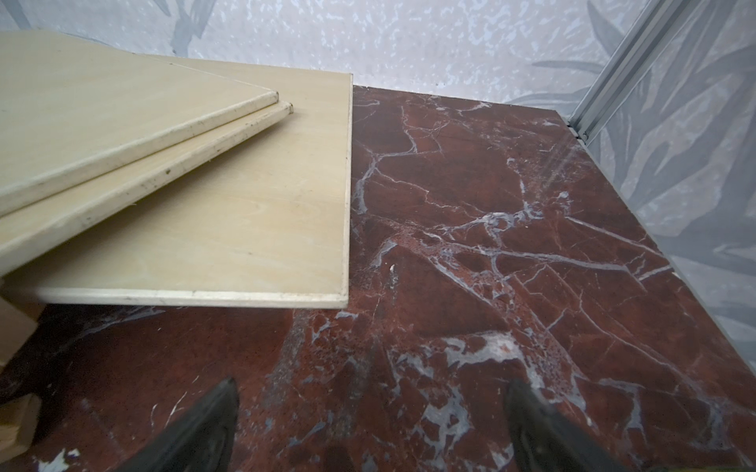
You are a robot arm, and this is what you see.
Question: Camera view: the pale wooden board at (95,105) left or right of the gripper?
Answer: left

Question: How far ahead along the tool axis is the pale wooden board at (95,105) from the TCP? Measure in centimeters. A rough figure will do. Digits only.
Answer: 11

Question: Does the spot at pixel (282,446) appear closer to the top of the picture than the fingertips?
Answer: no

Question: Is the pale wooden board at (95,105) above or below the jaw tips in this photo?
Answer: above

